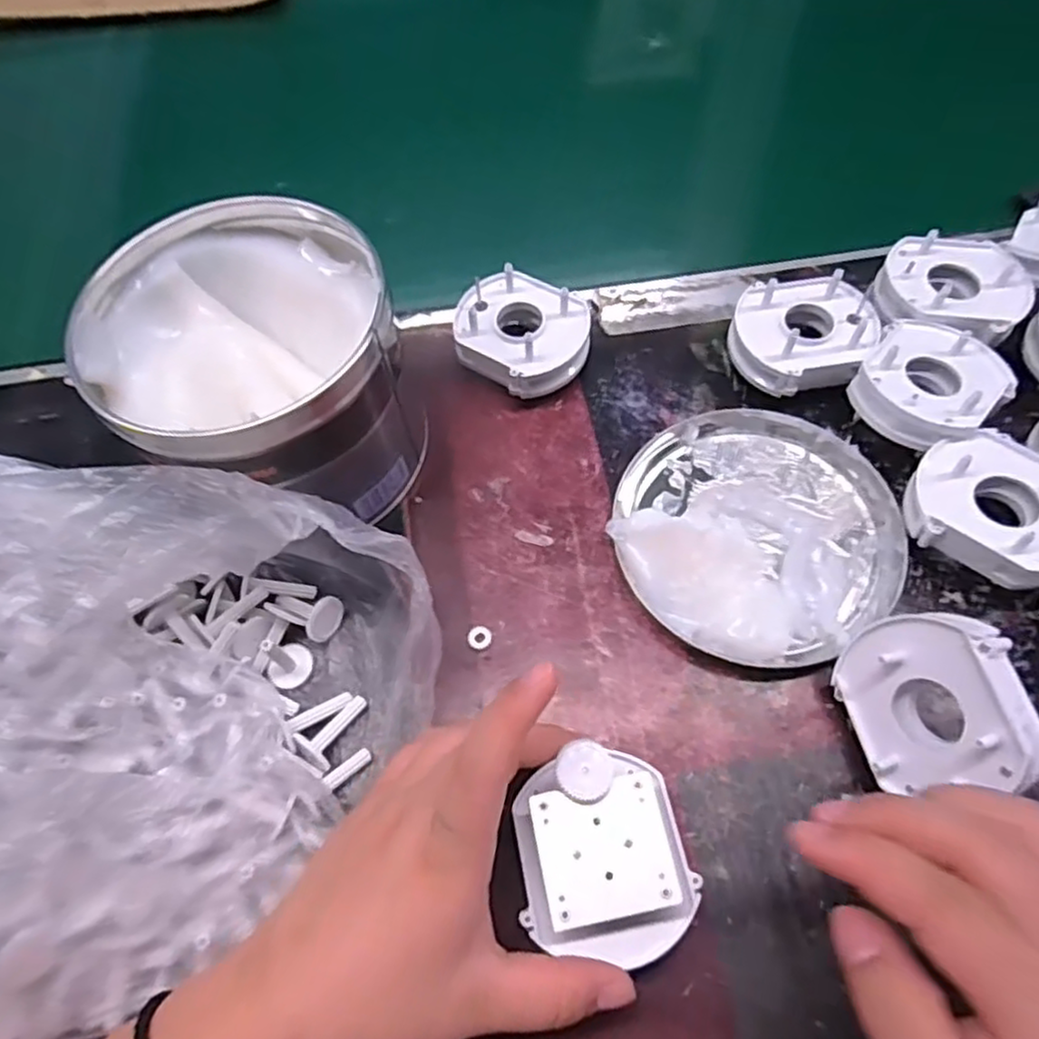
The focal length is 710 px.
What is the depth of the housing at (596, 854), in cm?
24.5
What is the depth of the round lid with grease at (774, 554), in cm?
32.6
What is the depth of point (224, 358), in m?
0.275
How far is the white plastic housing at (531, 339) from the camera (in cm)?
37.8
